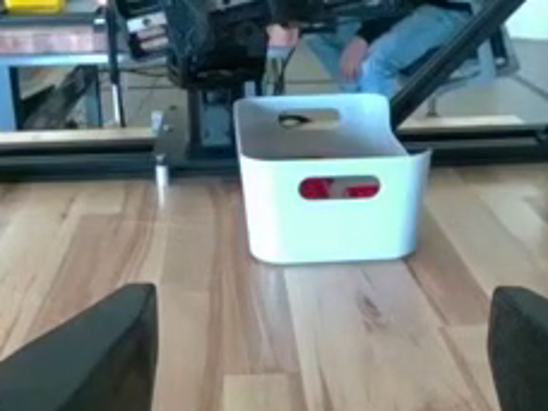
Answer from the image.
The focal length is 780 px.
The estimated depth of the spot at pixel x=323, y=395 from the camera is 410 mm.
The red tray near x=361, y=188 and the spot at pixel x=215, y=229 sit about 128 mm from each other.
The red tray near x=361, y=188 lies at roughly 556 mm from the camera.
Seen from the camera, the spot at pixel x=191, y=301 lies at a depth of 509 mm.
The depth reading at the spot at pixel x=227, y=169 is 741 mm.
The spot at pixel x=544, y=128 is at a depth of 810 mm.
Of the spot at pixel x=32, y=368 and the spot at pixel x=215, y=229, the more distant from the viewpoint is the spot at pixel x=215, y=229.
